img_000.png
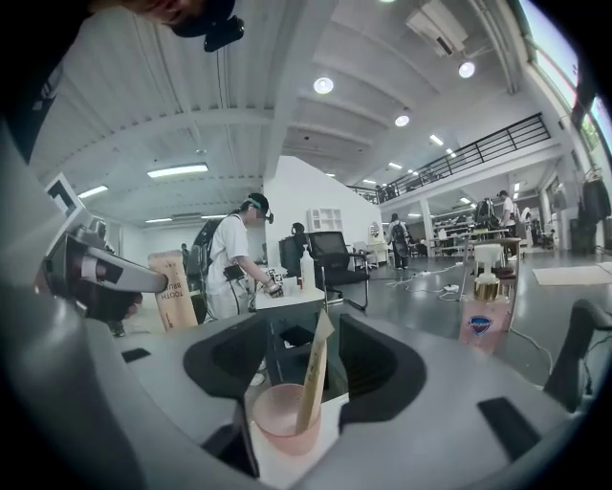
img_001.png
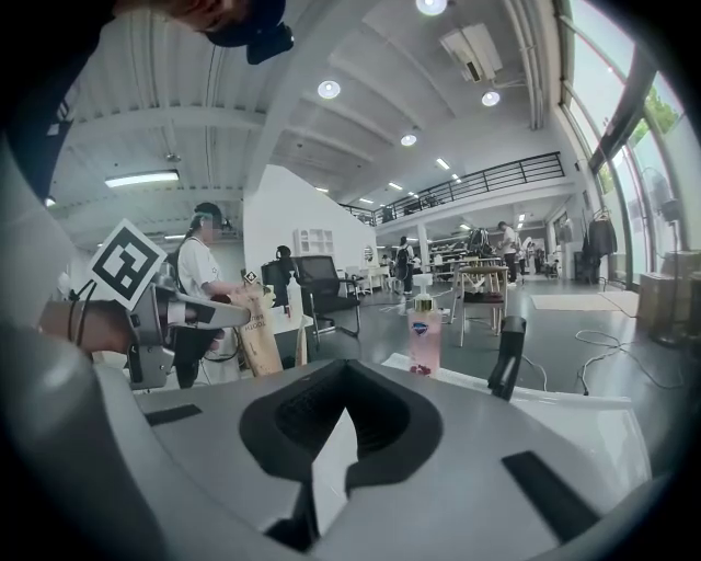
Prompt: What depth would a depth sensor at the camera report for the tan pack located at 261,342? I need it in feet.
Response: 0.7 feet

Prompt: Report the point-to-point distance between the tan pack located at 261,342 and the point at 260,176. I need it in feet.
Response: 9.2 feet

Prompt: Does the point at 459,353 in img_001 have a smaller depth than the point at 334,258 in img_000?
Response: yep

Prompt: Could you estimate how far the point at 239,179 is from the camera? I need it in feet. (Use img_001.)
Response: 7.9 feet

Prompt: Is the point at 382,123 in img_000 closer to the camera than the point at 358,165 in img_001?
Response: yep

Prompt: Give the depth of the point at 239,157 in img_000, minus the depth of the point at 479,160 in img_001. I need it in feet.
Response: -4.6 feet

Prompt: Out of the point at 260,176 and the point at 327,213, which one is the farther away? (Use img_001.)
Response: the point at 327,213

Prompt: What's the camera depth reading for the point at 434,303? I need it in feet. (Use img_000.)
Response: 4.1 feet

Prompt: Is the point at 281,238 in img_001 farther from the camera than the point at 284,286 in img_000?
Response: yep

